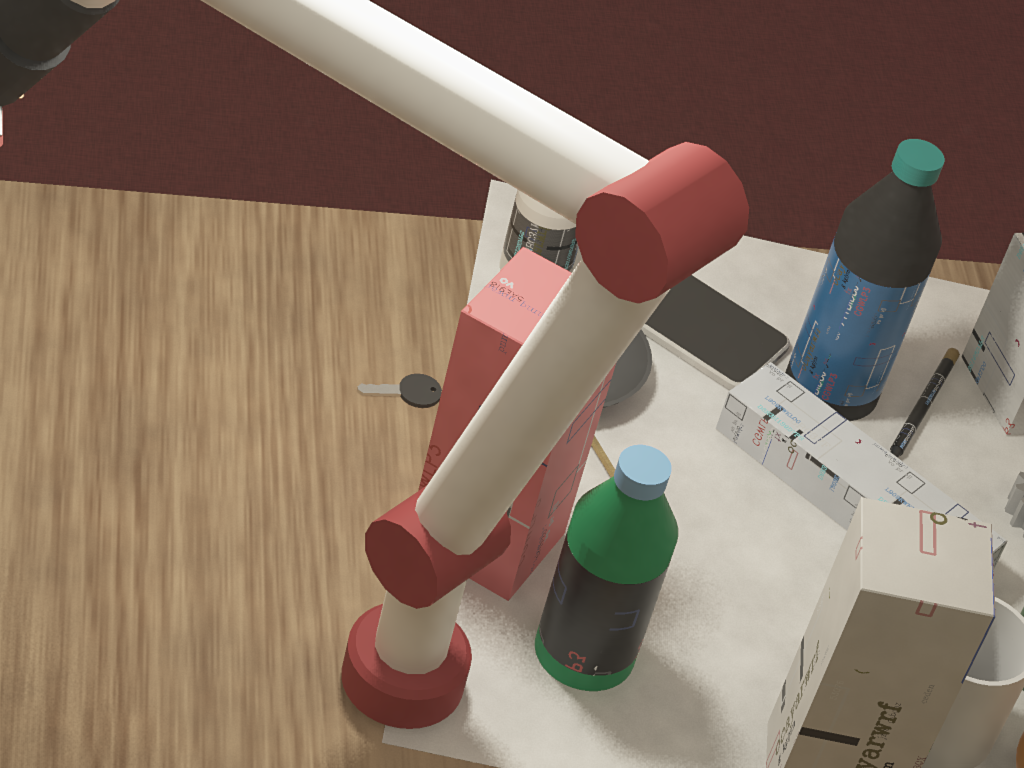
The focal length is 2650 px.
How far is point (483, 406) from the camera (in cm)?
135.0
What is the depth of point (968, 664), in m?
1.411
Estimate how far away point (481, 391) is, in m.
1.504
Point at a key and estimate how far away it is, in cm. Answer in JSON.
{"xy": [408, 390], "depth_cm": 170.1}
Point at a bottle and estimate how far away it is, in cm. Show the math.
Position in the image: (609, 574)
Endpoints: (561, 550), (662, 584)
Apparent size = sqrt((662 - 561)^2 + (584 - 550)^2) = 107 px
Real size: about 6.1 cm
Distance from the camera = focal length * real size / apparent size = 2650 * 6.1 / 107 = 151.1 cm
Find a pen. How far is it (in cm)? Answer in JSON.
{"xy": [924, 402], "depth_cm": 177.5}
